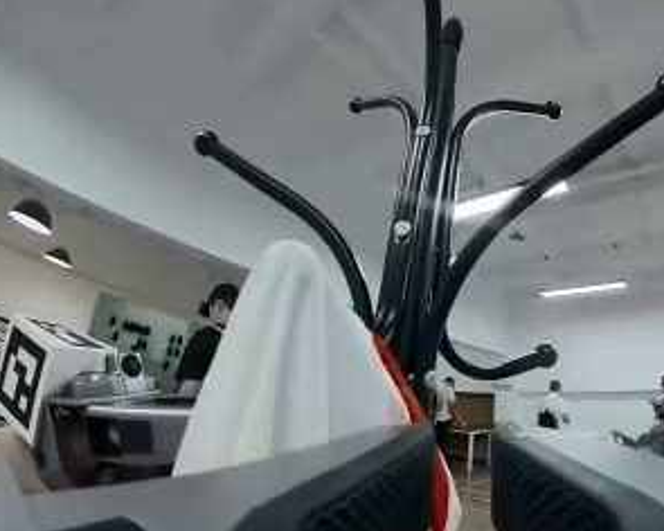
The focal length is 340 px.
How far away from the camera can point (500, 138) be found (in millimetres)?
2866

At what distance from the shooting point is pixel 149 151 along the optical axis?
3.194 meters

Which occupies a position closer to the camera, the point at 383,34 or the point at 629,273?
the point at 383,34

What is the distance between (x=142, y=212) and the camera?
3.085 metres

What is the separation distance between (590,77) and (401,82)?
158.9 centimetres

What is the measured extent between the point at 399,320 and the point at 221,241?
3.340m

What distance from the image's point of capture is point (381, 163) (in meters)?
3.805

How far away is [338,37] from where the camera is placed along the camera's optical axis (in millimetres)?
2595

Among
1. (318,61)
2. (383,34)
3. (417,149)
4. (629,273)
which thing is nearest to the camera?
(417,149)

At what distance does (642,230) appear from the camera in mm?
3138

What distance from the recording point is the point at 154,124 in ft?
10.551

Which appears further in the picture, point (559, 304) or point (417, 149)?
point (559, 304)

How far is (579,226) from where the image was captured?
11.595 feet

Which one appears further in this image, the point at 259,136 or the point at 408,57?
the point at 259,136

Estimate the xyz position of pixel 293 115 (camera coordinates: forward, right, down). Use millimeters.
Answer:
(3538, -449, -1515)

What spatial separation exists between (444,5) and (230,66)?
6.717 ft

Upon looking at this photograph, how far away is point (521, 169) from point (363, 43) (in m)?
1.974

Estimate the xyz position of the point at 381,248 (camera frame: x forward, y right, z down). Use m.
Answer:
(4.470, 0.623, -0.218)

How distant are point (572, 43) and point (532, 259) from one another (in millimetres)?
3507

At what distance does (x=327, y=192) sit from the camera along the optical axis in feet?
13.847

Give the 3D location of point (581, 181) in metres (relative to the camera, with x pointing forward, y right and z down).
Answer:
(2.849, 2.496, -0.909)

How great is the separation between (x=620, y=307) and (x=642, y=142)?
3.288 metres

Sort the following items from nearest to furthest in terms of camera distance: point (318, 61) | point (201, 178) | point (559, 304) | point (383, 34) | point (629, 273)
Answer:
point (383, 34) → point (318, 61) → point (201, 178) → point (629, 273) → point (559, 304)
